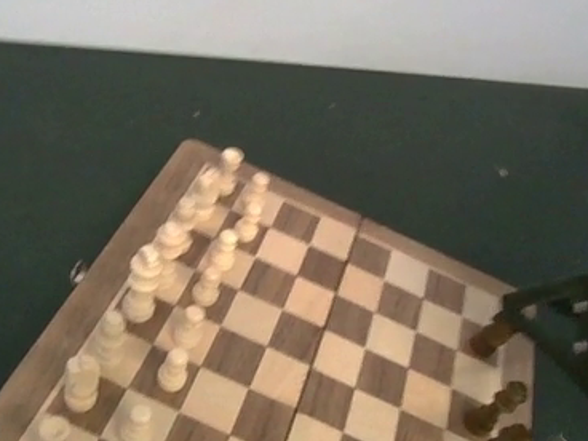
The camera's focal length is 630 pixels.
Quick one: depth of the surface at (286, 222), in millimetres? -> 442 millimetres.
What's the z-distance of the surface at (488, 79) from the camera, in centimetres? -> 78.8 centimetres.
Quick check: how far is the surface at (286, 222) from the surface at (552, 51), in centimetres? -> 51.2 centimetres.
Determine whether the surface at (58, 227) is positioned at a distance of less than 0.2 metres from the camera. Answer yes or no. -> No.
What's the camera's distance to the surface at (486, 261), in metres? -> 0.523 metres.
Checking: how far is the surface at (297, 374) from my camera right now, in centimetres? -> 36.1 centimetres.
